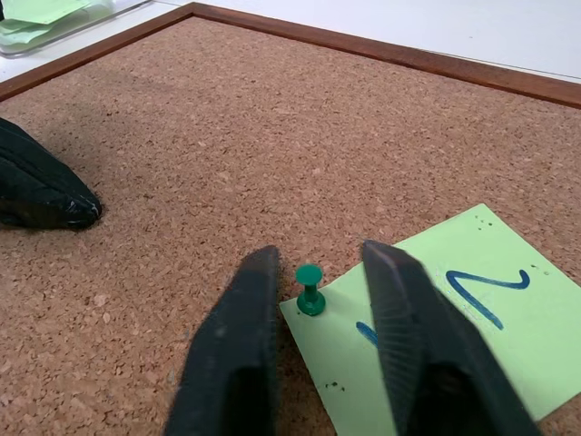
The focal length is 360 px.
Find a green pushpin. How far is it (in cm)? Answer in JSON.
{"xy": [309, 289], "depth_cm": 9.3}
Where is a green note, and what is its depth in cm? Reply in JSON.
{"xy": [517, 322], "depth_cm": 9.3}
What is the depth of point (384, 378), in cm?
8.3
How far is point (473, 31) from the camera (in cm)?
24.3
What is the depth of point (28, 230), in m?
0.129
